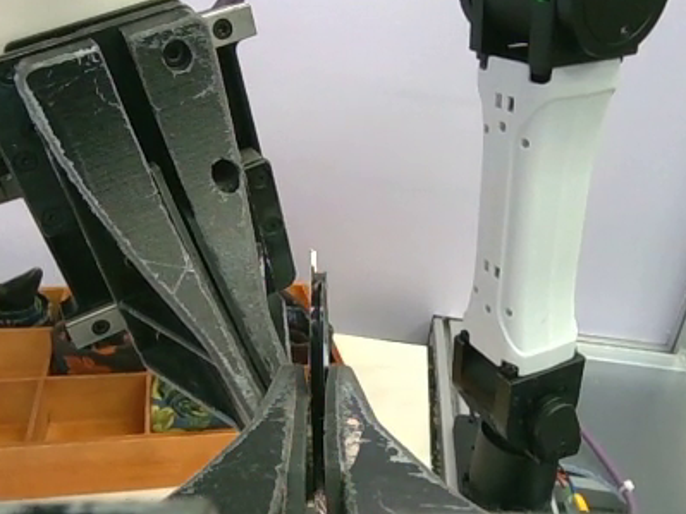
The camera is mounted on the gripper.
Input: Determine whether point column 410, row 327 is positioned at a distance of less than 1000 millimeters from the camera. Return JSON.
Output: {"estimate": true}
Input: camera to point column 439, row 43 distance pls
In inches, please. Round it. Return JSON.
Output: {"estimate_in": 27}
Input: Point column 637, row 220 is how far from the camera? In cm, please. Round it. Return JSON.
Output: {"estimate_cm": 74}
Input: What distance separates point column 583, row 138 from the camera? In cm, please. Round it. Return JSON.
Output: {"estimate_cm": 37}
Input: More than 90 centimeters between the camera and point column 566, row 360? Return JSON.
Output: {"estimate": false}
